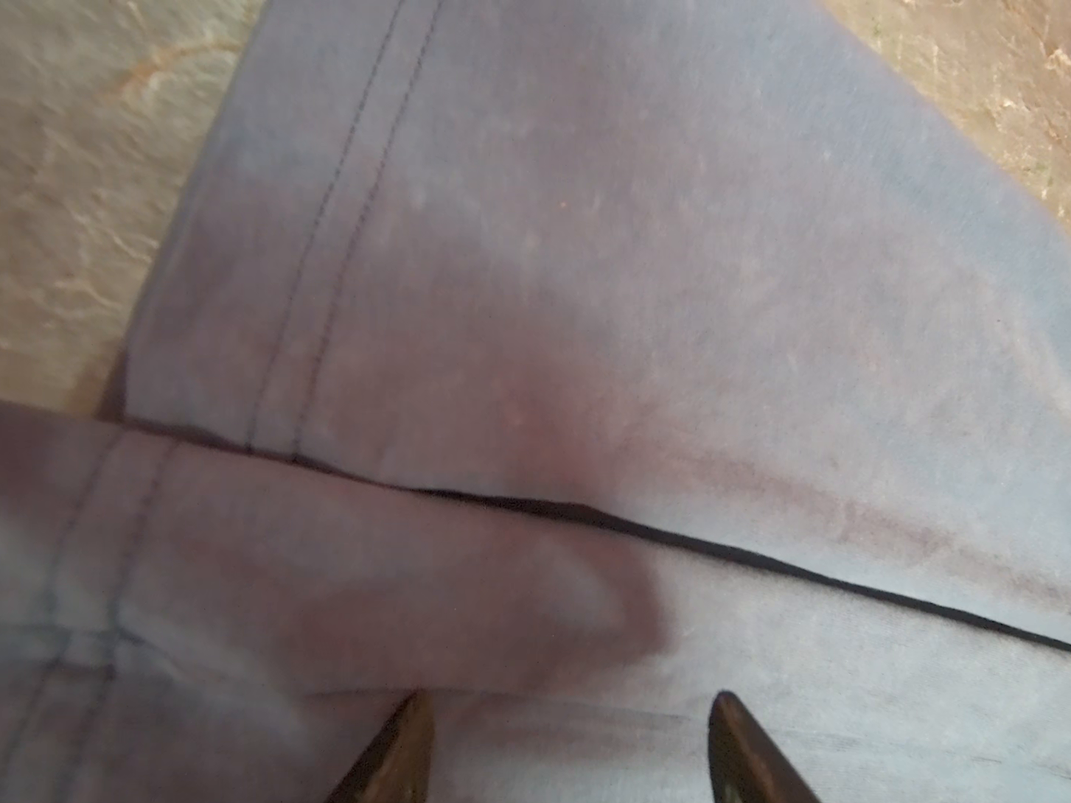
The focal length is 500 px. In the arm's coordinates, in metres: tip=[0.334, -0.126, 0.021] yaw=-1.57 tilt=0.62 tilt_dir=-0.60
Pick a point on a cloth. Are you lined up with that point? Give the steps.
Cloth: pixel (606, 262)
Spot straight below the gripper: (539, 694)
Error right in the image: about 0.015 m
Error up in the image: about 0.089 m
Image right, in the arm's axes = (cos(yaw), sin(yaw)) = (cos(-1.57), sin(-1.57)) = (0.001, -1.000)
Image up, in the arm's axes = (-sin(yaw), cos(yaw)) = (1.000, 0.001)
Move = error right * image right + error up * image up = 0.015 * (0.001, -1.000) + 0.089 * (1.000, 0.001) = (0.089, -0.015) m
Goal = tip + move = (0.334, -0.126) + (0.089, -0.015) = (0.423, -0.141) m
Length of the move = sqrt(0.089^2 + (-0.015)^2) = 0.090 m
Lined up (within 0.02 m)? 0.090 >= 0.02, so no
